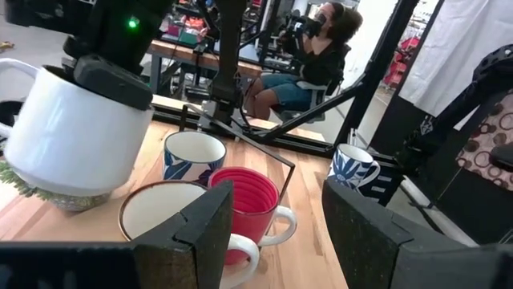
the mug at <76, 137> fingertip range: 7.1 in
